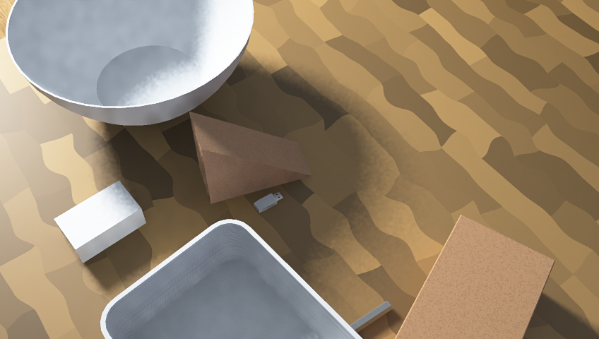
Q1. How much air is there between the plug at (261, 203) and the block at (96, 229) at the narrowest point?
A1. about 9.9 cm

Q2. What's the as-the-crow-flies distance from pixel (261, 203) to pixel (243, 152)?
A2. about 5.5 cm

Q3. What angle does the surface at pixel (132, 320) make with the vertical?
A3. about 0°

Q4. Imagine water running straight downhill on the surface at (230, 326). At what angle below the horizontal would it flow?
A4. about 0°

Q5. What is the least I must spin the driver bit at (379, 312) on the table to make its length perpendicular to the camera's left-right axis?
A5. about 54°

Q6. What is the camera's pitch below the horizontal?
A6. about 55°

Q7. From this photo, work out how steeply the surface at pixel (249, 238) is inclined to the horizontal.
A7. about 89°

